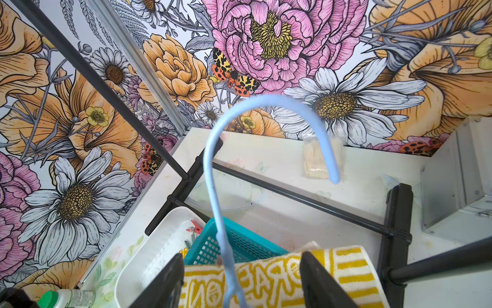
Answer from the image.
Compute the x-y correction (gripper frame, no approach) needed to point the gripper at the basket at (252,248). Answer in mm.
Right: 21 millimeters / down: 246 millimeters

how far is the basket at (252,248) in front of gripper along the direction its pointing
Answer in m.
0.200 meters

